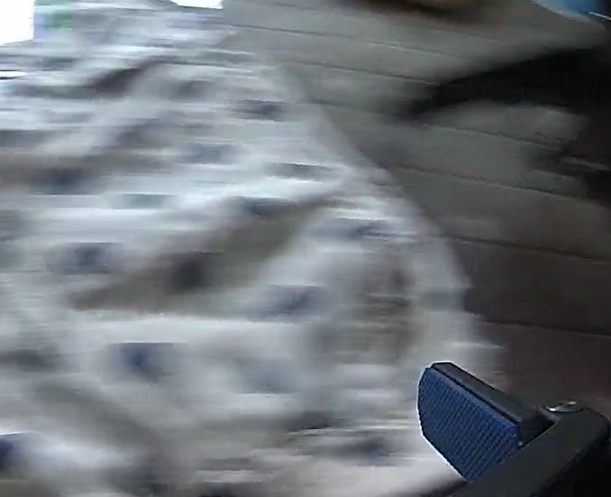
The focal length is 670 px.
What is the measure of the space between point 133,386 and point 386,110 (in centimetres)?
25.4

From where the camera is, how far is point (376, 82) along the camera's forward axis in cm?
44.0

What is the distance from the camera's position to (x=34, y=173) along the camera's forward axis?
31.7 cm

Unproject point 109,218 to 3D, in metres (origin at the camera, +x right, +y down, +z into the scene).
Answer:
(-0.091, -0.013, 0.303)

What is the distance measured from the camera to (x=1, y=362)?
22.9 cm

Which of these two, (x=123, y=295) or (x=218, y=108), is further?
(x=218, y=108)

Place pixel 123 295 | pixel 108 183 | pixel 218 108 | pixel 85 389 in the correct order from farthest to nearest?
pixel 218 108
pixel 108 183
pixel 123 295
pixel 85 389

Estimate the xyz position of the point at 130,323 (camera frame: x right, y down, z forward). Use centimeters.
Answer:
(-6.8, 3.0, 25.7)

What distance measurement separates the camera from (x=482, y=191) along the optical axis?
0.366 m

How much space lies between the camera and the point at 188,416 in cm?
22.8

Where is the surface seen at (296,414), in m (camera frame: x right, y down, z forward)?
(-0.002, 0.060, 0.237)

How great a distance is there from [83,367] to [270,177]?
0.485 ft

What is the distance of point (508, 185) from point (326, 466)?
0.217 meters

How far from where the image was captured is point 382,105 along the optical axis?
0.420 metres

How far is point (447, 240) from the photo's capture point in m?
0.331

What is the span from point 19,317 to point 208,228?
9.8cm

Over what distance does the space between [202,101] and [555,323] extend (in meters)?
0.234

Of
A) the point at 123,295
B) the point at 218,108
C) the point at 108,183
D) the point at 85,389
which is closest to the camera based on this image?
the point at 85,389

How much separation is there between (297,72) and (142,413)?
0.276 meters

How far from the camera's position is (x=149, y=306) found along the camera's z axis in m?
0.266

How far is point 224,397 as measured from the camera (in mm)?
237

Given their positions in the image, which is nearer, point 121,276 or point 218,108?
point 121,276

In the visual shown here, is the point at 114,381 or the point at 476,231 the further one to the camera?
the point at 476,231
